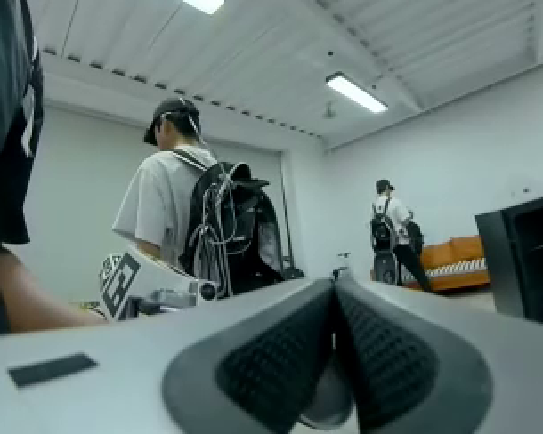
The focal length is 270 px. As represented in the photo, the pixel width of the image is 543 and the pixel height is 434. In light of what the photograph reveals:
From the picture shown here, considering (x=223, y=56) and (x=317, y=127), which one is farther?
(x=317, y=127)

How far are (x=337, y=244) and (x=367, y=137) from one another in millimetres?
1864

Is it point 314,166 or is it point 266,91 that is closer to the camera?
point 266,91

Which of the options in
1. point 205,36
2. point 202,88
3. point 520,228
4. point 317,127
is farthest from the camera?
point 317,127

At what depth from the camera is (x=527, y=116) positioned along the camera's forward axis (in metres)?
2.321

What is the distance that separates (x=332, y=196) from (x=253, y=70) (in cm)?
267.6

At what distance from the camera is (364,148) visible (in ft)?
13.552

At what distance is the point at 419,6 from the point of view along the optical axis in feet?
5.245

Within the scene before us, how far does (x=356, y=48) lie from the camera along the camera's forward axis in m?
2.064

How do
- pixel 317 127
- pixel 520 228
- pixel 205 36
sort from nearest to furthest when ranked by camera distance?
pixel 520 228, pixel 205 36, pixel 317 127

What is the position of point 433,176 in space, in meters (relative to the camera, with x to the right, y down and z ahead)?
(2.278, -0.491, 3.347)

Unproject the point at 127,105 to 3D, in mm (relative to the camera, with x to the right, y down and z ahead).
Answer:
(-1549, -1066, 2584)

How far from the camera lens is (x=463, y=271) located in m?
2.777

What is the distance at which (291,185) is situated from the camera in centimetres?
412.3

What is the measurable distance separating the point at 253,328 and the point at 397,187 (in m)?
4.149

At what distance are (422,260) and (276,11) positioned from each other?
11.159 feet

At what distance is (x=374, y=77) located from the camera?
2.517 metres

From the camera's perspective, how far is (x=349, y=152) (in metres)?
4.333

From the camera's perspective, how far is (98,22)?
1.686 metres

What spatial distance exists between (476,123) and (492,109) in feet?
1.010

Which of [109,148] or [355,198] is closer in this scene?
[109,148]

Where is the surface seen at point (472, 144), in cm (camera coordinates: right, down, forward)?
(271.0, -87.4, 290.8)

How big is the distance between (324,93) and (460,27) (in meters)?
1.782
